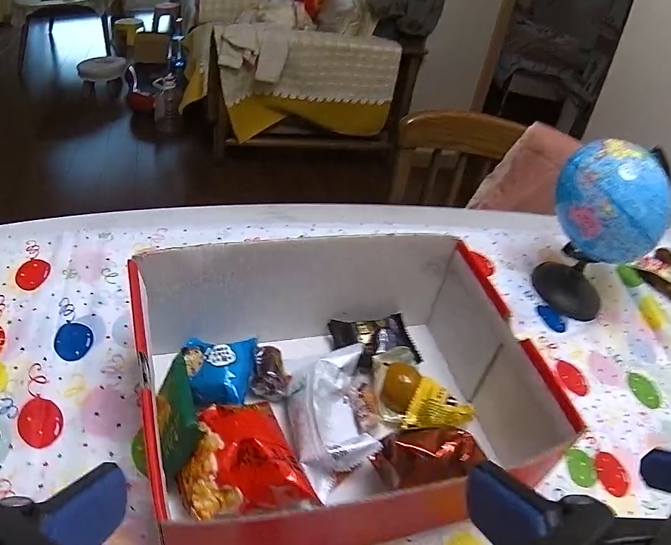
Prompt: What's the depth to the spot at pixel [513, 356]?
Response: 407 millimeters

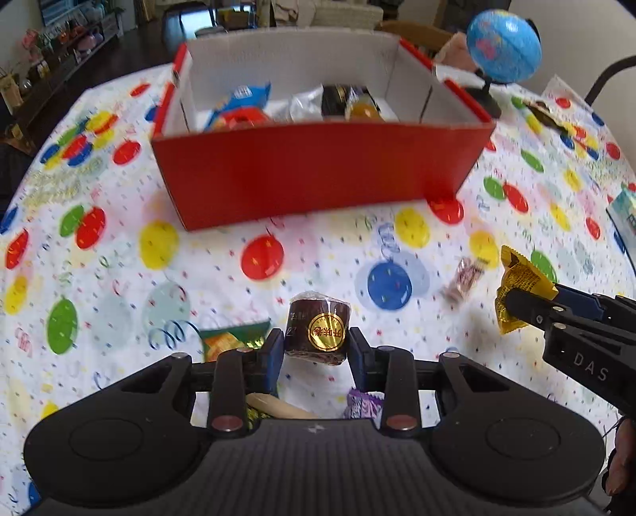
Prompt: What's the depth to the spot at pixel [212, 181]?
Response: 206 millimeters

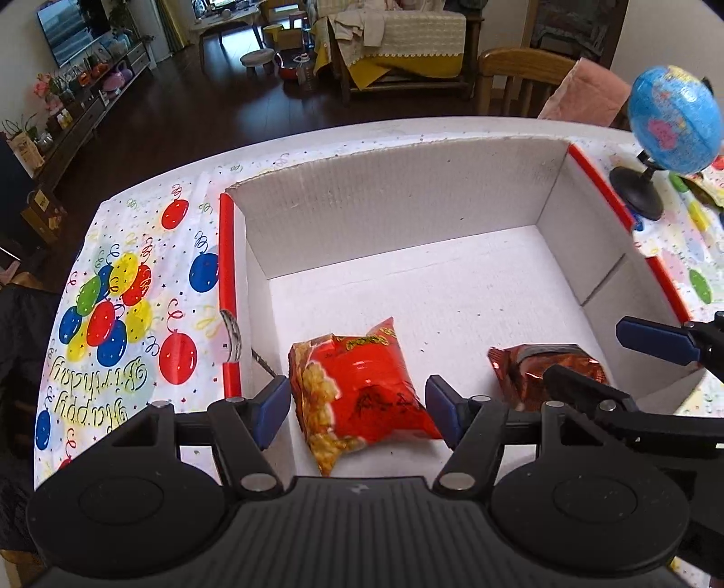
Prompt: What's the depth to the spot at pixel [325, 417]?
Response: 185 millimeters

